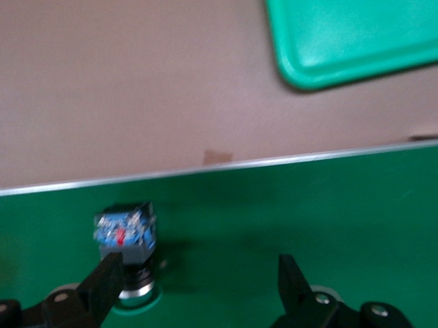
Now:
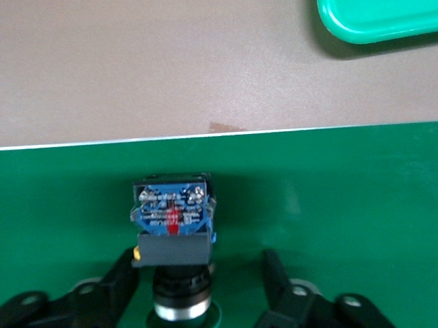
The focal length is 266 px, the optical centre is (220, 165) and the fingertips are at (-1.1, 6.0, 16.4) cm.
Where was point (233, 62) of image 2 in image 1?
[219, 102]
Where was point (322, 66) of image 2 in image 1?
[289, 101]
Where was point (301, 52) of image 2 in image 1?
[272, 92]
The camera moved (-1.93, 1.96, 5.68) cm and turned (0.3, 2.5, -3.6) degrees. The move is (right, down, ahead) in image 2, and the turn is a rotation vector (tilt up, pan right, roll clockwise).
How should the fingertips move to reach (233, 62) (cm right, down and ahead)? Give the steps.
Match in image 1: (219, 102)
Lens distortion: small
Corrected for the turn = (219, 102) rotated by (-0.3, -2.5, 3.6) degrees = (211, 103)
Shift in y = 103 - 62 = 41 px
Pixels from centre = 103 - 165 = -62 px
Depth = (focal length × move down - pixels from centre × move ahead) / shift = (266 × 1.96 - (-62) × 5.68) / 41 = (521.36 - (-352.16)) / 41 = 873.52 / 41 = 21.3 cm
Right of the camera = (x - centre x) × depth / focal length = (233 - 220) × 21.3 / 266 = 1.0 cm
Down from the camera = (y - centre y) × depth / focal length = (62 - 165) × 21.3 / 266 = -8.2 cm
Offset = (right, down, depth) - fingertips = (1.0, -8.2, 21.3) - (-1.1, 6.0, 16.4) = (2.1, -14.2, 4.9) cm
Between the fingers? no
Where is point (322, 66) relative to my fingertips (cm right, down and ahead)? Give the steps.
Match in image 1: (289, 101)
Lens distortion: small
Corrected for the turn = (289, 101) rotated by (-0.3, -2.5, 3.6) degrees = (280, 107)
Shift in x = 280 - 322 = -42 px
Pixels from centre = 280 - 220 = 60 px
Depth = (focal length × move right - pixels from centre × move ahead) / shift = (266 × (-1.93) - 60 × 5.68) / (-42) = (-513.38 - 340.8) / (-42) = -854.18 / (-42) = 20.3 cm
Right of the camera = (x - centre x) × depth / focal length = (322 - 220) × 20.3 / 266 = 7.8 cm
Down from the camera = (y - centre y) × depth / focal length = (66 - 165) × 20.3 / 266 = -7.6 cm
Offset = (right, down, depth) - fingertips = (7.8, -7.6, 20.3) - (-1.1, 6.0, 16.4) = (8.9, -13.6, 3.9) cm
Between the fingers? no
